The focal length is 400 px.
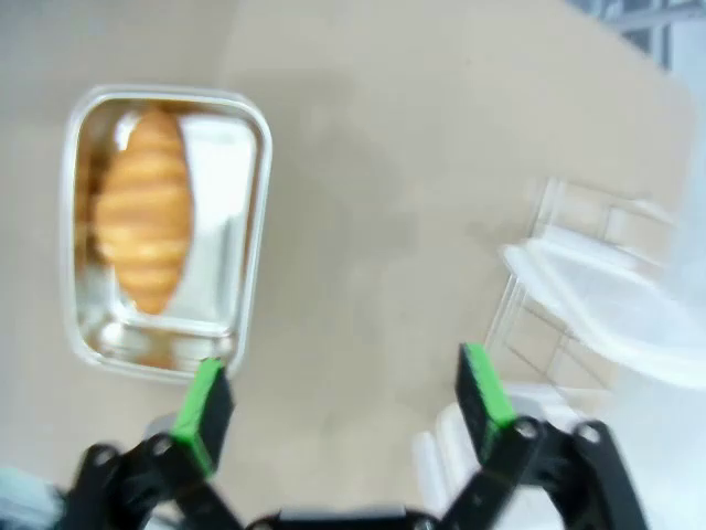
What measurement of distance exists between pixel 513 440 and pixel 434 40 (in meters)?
0.28

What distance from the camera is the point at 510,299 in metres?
0.33

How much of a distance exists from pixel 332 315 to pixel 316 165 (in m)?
0.11

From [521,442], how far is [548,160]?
286 millimetres

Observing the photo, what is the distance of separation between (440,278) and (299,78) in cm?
18.6

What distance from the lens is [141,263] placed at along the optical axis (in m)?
0.22

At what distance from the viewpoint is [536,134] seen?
29.7 cm

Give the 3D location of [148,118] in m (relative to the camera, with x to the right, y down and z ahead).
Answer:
(-0.128, -0.094, 0.210)

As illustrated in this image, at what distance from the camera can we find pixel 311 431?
33.2 centimetres

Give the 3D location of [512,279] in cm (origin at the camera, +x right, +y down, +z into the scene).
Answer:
(13.4, 0.6, 32.9)

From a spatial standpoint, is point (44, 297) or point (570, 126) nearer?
point (44, 297)

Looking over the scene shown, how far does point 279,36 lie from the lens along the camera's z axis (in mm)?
243

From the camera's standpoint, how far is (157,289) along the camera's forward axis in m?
0.24

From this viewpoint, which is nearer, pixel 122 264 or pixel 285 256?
pixel 122 264

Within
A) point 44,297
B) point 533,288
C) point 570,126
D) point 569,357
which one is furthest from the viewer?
point 569,357

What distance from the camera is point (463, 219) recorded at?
1.002ft

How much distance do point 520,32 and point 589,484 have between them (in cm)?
32.5

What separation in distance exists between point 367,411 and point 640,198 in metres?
0.34

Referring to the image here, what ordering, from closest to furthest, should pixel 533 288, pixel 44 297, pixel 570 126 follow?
1. pixel 533 288
2. pixel 44 297
3. pixel 570 126

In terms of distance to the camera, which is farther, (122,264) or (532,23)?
(532,23)

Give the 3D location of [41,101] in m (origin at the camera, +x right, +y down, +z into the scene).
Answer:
(-0.244, -0.132, 0.219)

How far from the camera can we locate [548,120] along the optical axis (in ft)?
0.97

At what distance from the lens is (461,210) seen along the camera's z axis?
0.30 m
